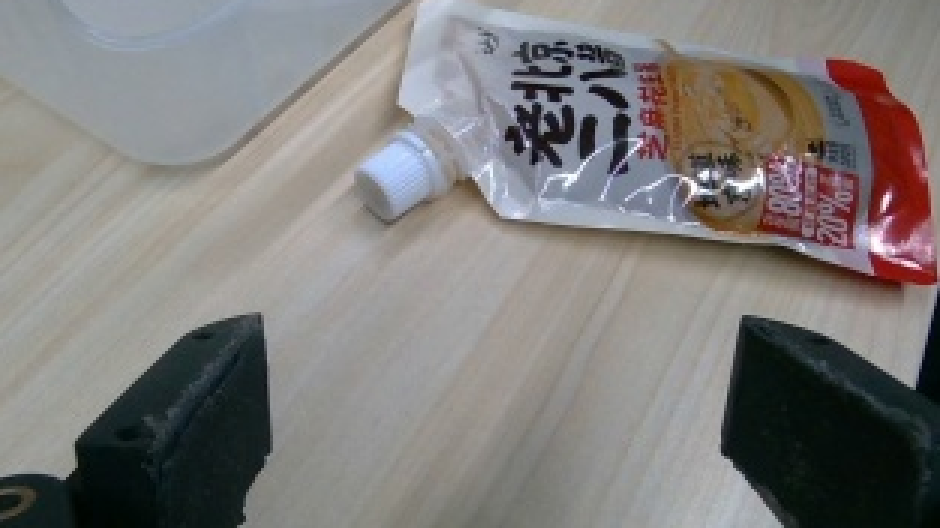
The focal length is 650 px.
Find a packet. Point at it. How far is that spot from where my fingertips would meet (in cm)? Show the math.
Where the fingertips would meet: at (500, 352), depth ~ 11.2 cm
Packet: at (617, 130), depth ~ 18.5 cm
Forward = object depth - fingertip depth = 18.5 - 11.2 = 7.3 cm
Right of the fingertips ~ 4.0 cm
Down from the fingertips ~ -5.9 cm
Distance = sqrt(forward**2 + right**2 + down**2) = sqrt(7.3**2 + 4.0**2 + (-5.9)**2) = 10.2 cm
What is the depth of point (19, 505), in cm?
6.4
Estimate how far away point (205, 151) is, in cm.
17.9
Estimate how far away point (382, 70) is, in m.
0.21
